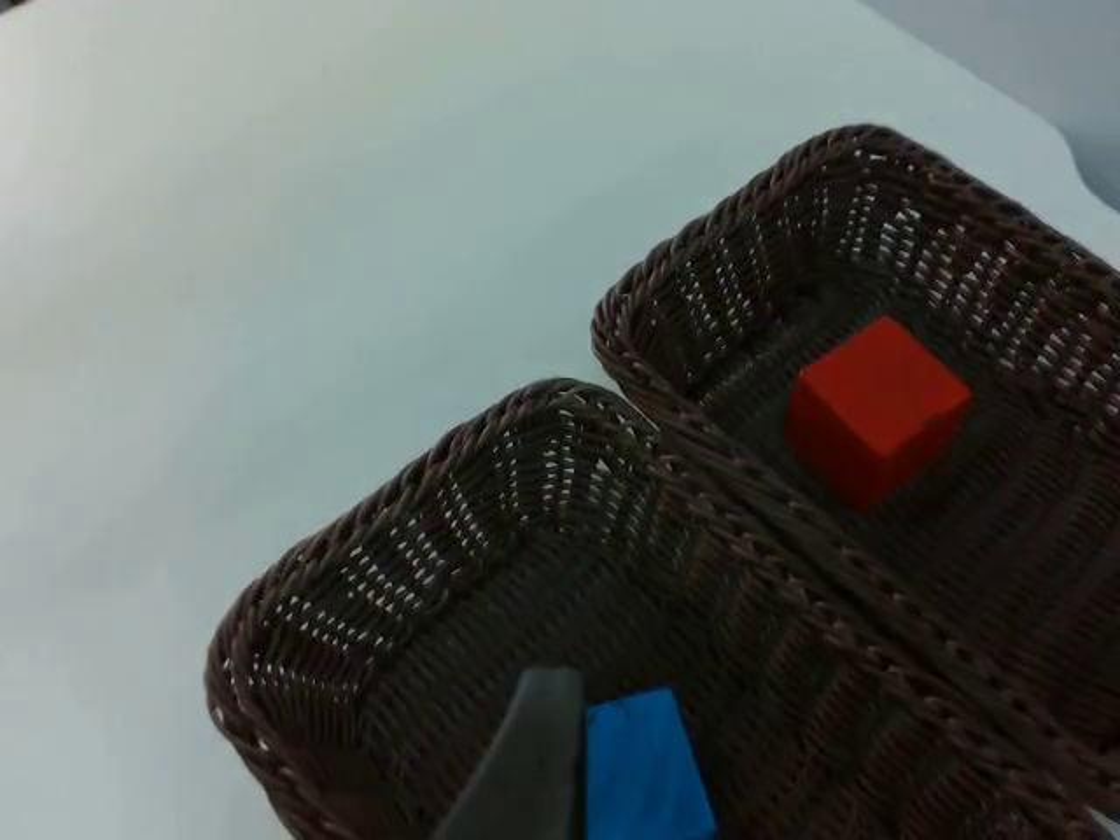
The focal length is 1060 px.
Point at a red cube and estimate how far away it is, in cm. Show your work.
Location: (877, 406)
Edge pixels: (812, 468), (931, 354)
Size in pixels = √((931 - 812)² + (468 - 354)²) = 165 px
True size ≈ 6.6 cm
Depth = focal length × true size / size in pixels = 1060 × 6.6 / 165 = 42.4 cm
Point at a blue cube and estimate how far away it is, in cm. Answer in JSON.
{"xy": [648, 795], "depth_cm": 35.1}
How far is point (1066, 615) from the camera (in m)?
0.431
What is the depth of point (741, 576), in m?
0.405
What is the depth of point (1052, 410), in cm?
48.1
